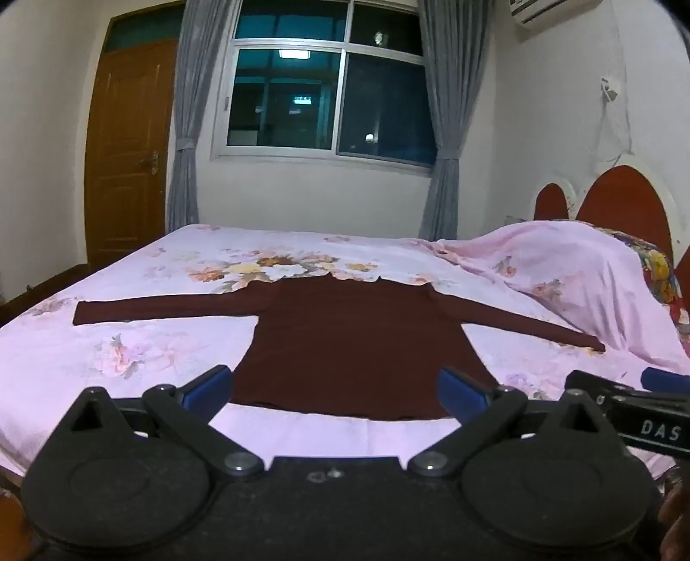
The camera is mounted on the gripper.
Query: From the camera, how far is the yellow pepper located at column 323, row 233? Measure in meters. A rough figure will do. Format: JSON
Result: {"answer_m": null}
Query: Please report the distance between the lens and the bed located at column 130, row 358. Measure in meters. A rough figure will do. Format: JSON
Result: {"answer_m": 0.4}
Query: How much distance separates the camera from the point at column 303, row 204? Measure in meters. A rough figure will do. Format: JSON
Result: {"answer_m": 2.2}
